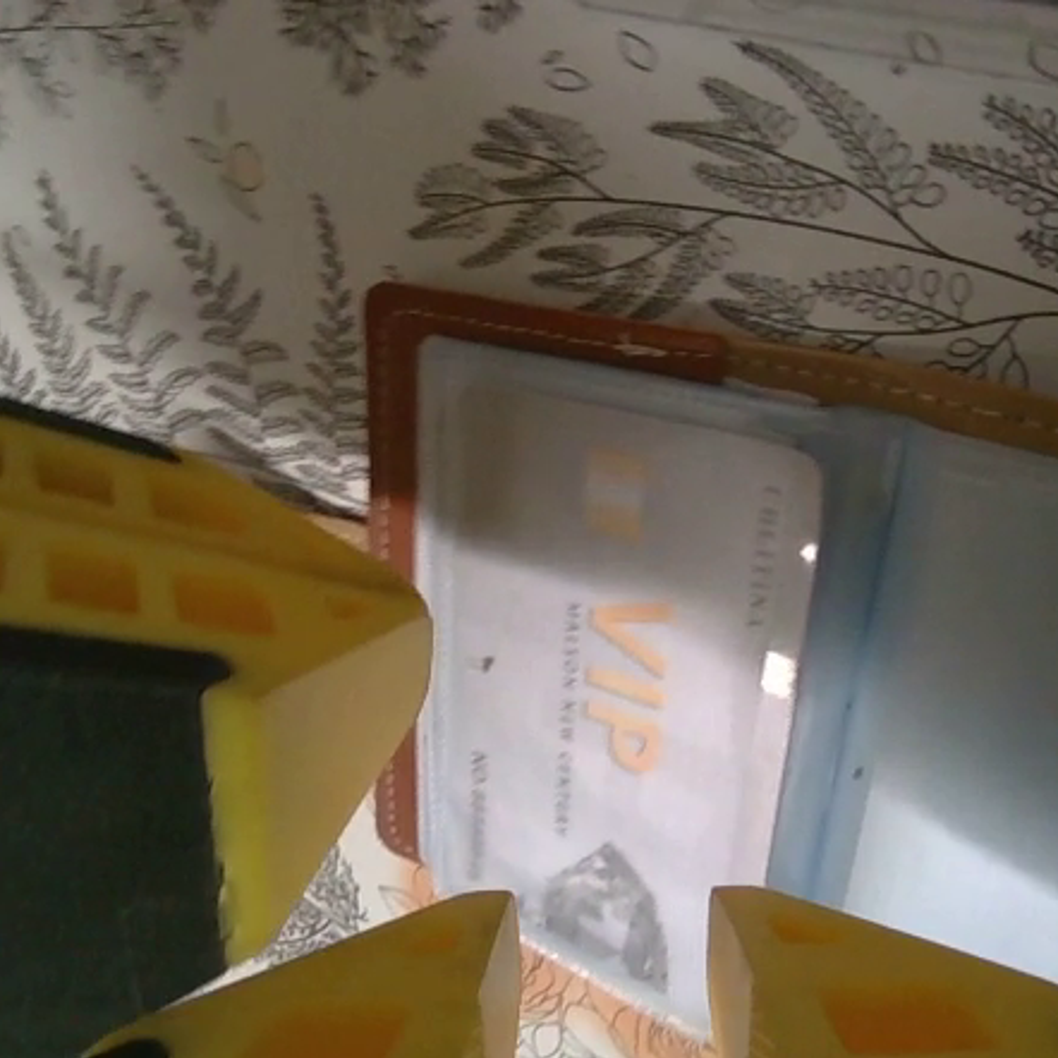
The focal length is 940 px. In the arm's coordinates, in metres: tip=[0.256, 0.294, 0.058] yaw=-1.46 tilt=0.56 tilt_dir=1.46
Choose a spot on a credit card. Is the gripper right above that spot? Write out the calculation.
Credit card: at (645, 695)
Going straight down, the gripper lands at: (747, 778)
Gap right in the picture ≈ -0.015 m
Gap up in the picture ≈ 0.008 m
Picture right, in the arm's axes = (cos(yaw), sin(yaw)) = (cos(-1.46), sin(-1.46)) = (0.111, -0.994)
Picture up, in the arm's axes = (-sin(yaw), cos(yaw)) = (0.994, 0.111)
Move = gap right × picture right + gap up × picture up = -0.015 × (0.111, -0.994) + 0.008 × (0.994, 0.111) = (0.006, 0.016) m
Goal = tip + move = (0.256, 0.294) + (0.006, 0.016) = (0.262, 0.310) m
Distance to move = √(0.006² + 0.016²) = 0.017 m
Lined up (within 0.02 m)? 0.017 < 0.02, so yes
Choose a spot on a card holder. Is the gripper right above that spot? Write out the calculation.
Card holder: at (393, 408)
Going straight down, the gripper lands at: (747, 778)
Gap right in the picture ≈ -0.063 m
Gap up in the picture ≈ 0.043 m
Picture right, in the arm's axes = (cos(yaw), sin(yaw)) = (cos(-1.46), sin(-1.46)) = (0.111, -0.994)
Picture up, in the arm's axes = (-sin(yaw), cos(yaw)) = (0.994, 0.111)
Move = gap right × picture right + gap up × picture up = -0.063 × (0.111, -0.994) + 0.043 × (0.994, 0.111) = (0.036, 0.067) m
Goal = tip + move = (0.256, 0.294) + (0.036, 0.067) = (0.292, 0.361) m
Distance to move = √(0.036² + 0.067²) = 0.076 m
Lined up (within 0.02 m)? 0.076 ≥ 0.02, so no
